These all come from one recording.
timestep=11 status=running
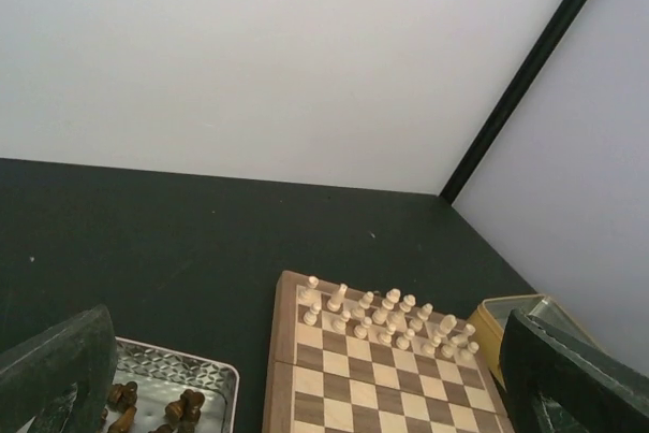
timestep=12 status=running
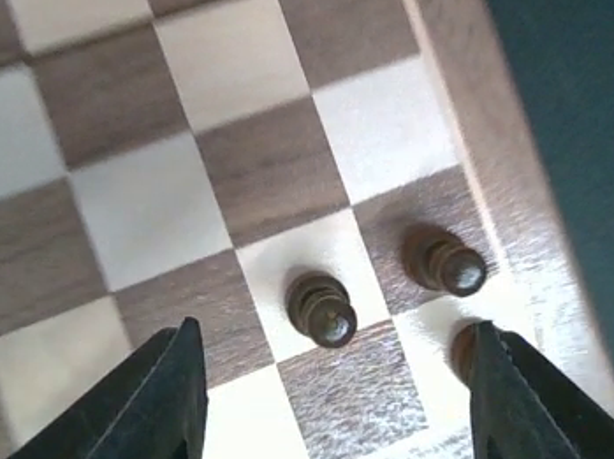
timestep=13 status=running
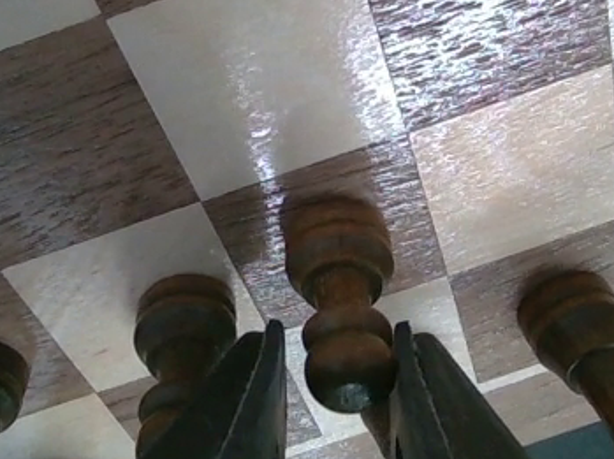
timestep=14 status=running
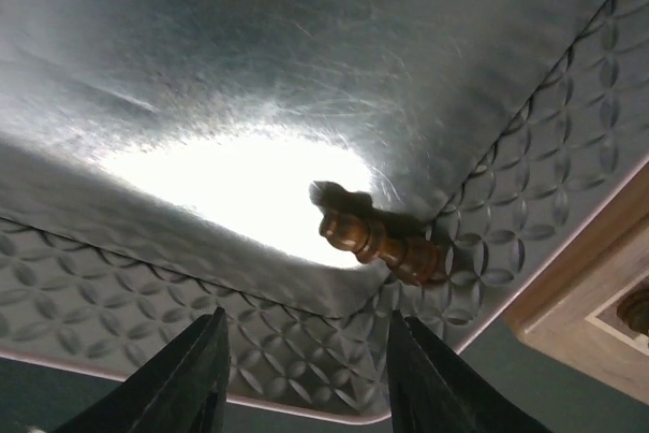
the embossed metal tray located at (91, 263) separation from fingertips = 81 mm.
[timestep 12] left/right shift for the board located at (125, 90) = 52 mm to the left.
